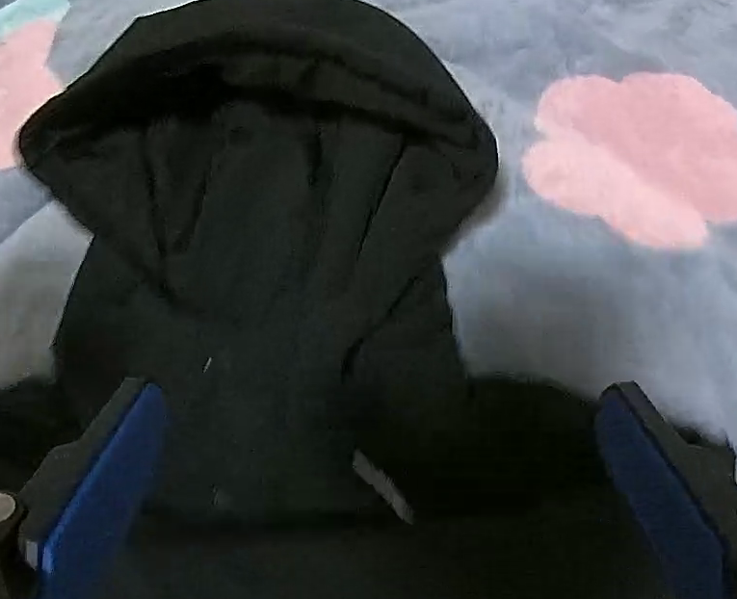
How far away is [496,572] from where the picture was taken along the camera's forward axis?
9.38 inches

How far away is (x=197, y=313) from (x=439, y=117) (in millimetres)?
161

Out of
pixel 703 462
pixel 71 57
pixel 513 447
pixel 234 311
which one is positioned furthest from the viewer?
pixel 71 57

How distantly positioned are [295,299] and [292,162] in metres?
0.086

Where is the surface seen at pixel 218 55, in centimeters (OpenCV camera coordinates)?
(-7.7, -12.1, 27.4)

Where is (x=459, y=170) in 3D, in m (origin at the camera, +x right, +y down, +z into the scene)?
(0.045, -0.063, 0.284)

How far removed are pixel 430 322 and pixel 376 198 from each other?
7.2cm

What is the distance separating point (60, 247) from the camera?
1.235 ft

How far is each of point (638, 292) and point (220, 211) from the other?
23.8cm

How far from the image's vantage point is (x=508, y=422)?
27.0cm

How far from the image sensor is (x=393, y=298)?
0.295 metres

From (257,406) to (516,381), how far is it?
0.422 ft

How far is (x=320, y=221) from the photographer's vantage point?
1.050 feet

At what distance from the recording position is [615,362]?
0.290 meters

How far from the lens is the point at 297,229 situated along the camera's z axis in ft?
1.060

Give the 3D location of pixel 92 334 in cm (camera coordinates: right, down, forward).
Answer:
(-15.5, 2.3, 31.0)

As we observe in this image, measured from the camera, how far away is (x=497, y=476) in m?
0.262

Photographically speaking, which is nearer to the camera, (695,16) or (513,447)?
(513,447)

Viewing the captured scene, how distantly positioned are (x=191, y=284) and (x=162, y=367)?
0.158 feet

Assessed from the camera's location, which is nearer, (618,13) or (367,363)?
(367,363)

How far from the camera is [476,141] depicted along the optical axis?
272mm

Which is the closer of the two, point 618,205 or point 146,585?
point 146,585

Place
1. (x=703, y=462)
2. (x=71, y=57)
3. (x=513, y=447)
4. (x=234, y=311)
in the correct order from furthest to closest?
(x=71, y=57), (x=234, y=311), (x=513, y=447), (x=703, y=462)
